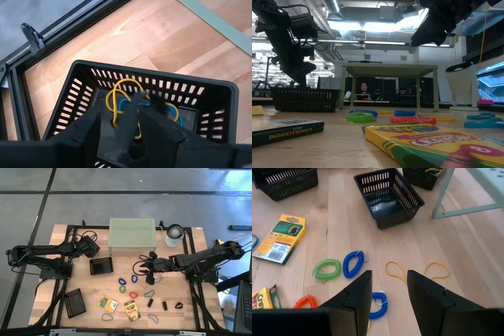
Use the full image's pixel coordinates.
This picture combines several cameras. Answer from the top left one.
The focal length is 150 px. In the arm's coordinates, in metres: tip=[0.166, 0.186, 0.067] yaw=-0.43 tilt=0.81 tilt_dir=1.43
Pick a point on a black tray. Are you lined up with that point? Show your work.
Black tray: pixel (216, 98)
Spot straight below the gripper: (130, 124)
Offset right in the image: about 0.078 m
Offset up in the image: about 0.015 m
Image right, in the arm's axes = (cos(yaw), sin(yaw)) = (cos(-0.43), sin(-0.43)) = (0.909, -0.417)
Image up, in the arm's axes = (-sin(yaw), cos(yaw)) = (0.417, 0.909)
Move = offset right * image right + offset up * image up = 0.078 * (0.909, -0.417) + 0.015 * (0.417, 0.909) = (0.077, -0.019) m
Goal = tip + move = (0.166, 0.186) + (0.077, -0.019) = (0.243, 0.167) m
Length of the move = sqrt(0.077^2 + (-0.019)^2) = 0.079 m
Lined up (within 0.02 m)? 0.079 >= 0.02, so no
